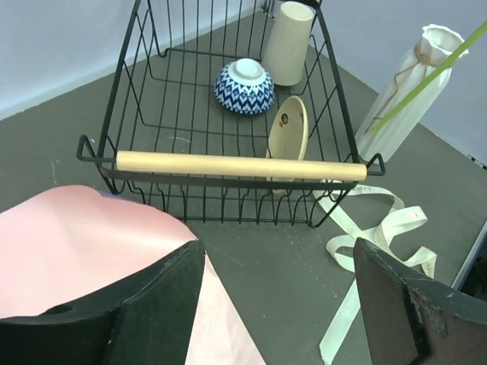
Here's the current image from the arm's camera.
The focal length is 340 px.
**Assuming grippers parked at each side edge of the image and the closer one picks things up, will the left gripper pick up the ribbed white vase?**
no

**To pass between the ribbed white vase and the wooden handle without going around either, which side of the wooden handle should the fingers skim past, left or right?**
right

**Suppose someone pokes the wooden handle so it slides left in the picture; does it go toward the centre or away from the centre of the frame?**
away from the centre

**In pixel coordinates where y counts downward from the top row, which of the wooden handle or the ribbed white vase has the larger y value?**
the wooden handle

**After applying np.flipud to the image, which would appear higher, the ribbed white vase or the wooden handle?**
the wooden handle

